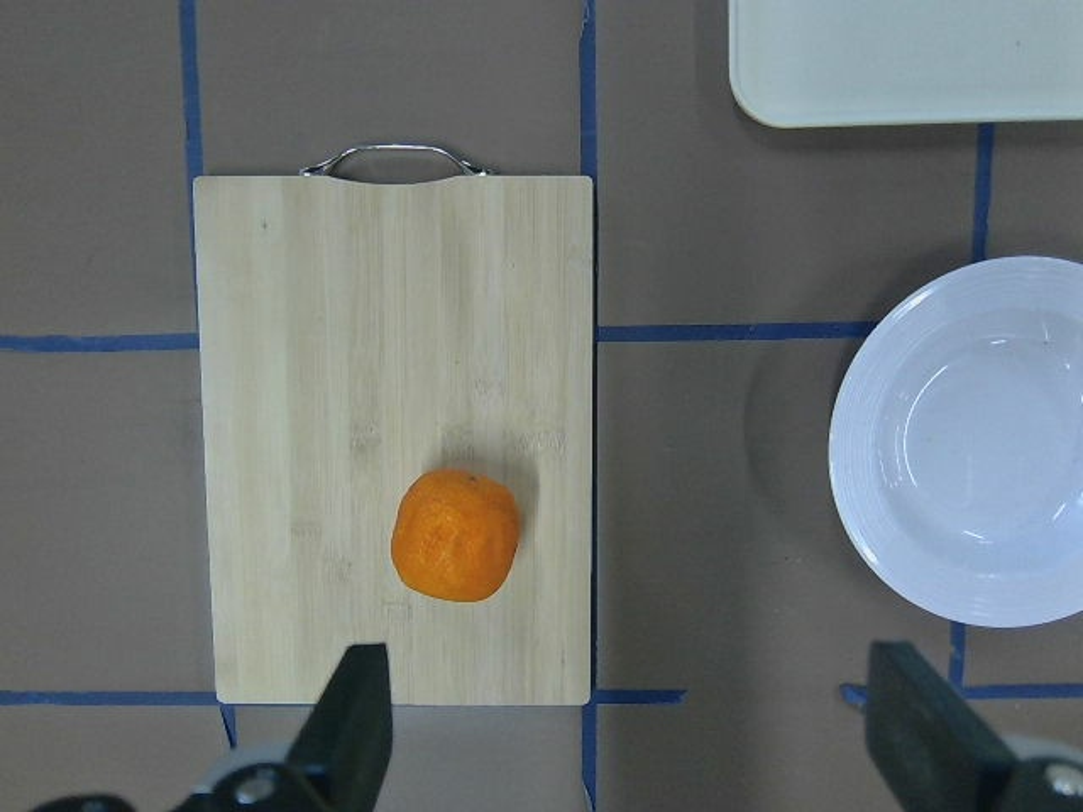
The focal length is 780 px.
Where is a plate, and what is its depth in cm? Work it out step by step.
Location: (956, 422)
Endpoints: (956, 271), (956, 619)
Size in the image = 619 - 271 = 348 px
Actual size: about 21.1 cm
Distance = focal length * actual size / size in the image = 780 * 21.1 / 348 = 47.3 cm
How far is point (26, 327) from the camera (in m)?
0.490
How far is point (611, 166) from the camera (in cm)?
47.6
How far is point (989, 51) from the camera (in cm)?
46.6
